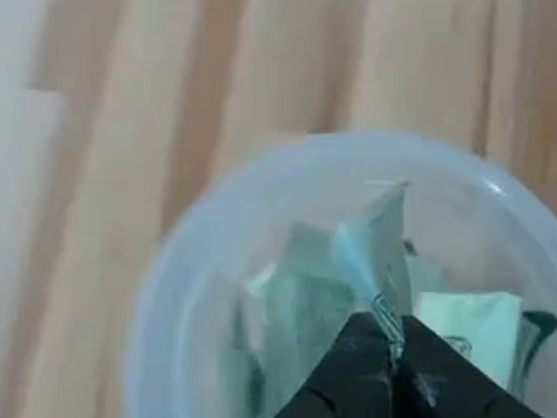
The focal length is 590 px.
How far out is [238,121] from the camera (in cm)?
20.9

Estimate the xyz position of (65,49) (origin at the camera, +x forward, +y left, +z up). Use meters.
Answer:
(0.225, 0.076, 0.058)

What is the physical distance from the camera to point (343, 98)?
207 millimetres

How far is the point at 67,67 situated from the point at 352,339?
17.3cm

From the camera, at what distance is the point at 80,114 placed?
0.216 meters

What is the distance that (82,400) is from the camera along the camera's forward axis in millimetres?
183

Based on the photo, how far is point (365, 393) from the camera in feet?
0.236

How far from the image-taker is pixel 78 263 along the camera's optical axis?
0.648 feet

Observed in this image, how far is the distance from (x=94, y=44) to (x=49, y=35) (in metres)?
0.018

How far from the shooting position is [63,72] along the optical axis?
0.729ft

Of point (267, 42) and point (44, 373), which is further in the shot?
point (267, 42)

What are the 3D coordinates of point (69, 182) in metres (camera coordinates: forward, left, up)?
(0.207, 0.070, 0.008)

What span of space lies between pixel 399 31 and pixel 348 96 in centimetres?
3.2

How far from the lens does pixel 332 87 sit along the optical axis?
20.9cm

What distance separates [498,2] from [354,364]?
180 millimetres

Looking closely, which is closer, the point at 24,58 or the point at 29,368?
the point at 29,368

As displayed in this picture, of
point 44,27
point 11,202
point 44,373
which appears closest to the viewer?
point 44,373

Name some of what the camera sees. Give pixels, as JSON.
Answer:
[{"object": "single pale-green slip", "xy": [383, 269]}, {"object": "bin", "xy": [173, 278]}]
